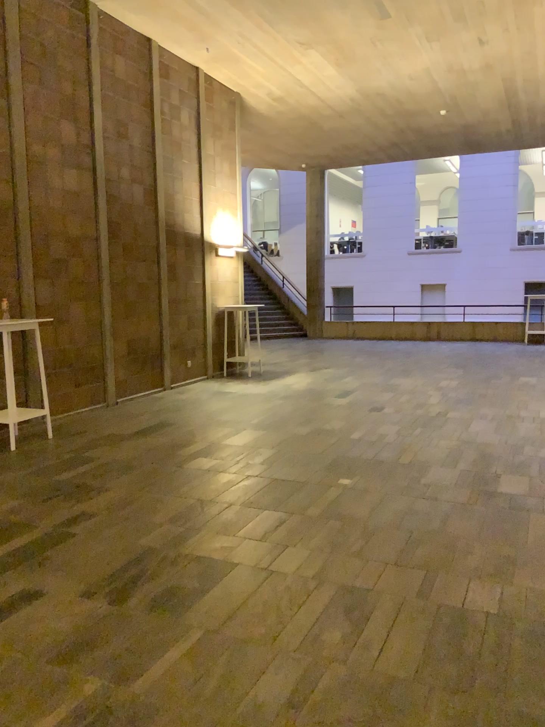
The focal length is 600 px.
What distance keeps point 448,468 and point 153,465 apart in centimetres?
232

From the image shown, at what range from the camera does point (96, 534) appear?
357 centimetres

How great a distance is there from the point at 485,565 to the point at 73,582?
6.85 feet

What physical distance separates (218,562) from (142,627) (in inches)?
26.3

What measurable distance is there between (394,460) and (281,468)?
919 mm

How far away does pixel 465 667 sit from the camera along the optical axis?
7.48 ft

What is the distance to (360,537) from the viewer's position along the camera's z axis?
3.47m

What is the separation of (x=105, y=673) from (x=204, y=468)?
100 inches

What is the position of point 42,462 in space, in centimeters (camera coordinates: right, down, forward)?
(-187, 88, 493)

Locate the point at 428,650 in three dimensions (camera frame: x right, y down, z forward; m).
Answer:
(0.62, 1.17, 2.39)

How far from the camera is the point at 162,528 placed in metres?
3.64

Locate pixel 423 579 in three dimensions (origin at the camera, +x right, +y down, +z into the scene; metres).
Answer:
(0.75, 1.10, 2.97)

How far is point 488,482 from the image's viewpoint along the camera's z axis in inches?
168

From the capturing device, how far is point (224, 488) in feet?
14.2

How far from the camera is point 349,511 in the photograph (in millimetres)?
3857

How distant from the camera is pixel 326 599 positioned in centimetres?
281

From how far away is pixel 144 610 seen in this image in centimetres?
272

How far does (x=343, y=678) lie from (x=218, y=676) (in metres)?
0.46
